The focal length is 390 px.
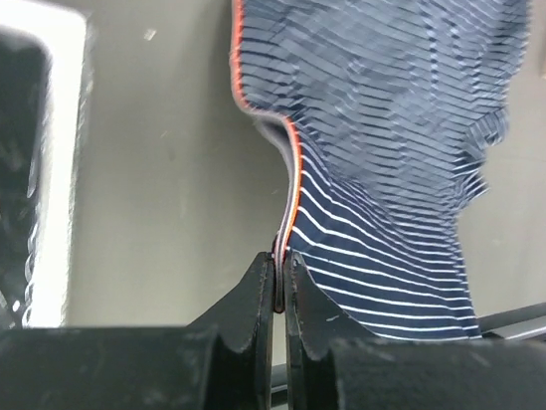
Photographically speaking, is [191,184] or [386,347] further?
[191,184]

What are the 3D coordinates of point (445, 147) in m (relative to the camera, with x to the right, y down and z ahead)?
(0.139, -0.046, 0.312)

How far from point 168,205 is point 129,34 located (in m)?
0.094

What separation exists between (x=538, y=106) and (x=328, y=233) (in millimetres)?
291

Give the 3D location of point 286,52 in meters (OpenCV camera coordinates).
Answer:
(0.008, -0.091, 0.232)

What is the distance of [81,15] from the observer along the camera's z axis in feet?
0.608

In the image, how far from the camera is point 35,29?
175 mm

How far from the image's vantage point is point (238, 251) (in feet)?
0.862

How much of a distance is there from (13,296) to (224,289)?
4.79 inches

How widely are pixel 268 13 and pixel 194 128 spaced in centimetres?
7.9

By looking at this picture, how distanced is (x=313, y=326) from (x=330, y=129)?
7.77 inches

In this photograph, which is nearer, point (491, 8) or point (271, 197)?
point (271, 197)

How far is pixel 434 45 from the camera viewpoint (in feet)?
0.928

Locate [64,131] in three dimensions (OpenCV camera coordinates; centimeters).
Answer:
(-10.2, -3.6, 19.0)

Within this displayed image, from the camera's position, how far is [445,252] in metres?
0.317

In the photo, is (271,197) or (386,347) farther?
(271,197)

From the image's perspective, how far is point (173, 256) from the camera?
0.794 feet

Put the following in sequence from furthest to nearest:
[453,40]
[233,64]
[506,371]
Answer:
1. [453,40]
2. [233,64]
3. [506,371]

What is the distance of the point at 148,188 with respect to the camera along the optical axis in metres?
0.223

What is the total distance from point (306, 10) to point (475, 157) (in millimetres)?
199

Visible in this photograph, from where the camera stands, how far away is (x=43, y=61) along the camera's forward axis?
17.9 cm

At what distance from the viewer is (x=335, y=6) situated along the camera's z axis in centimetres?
24.4

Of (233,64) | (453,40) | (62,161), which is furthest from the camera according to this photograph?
(453,40)
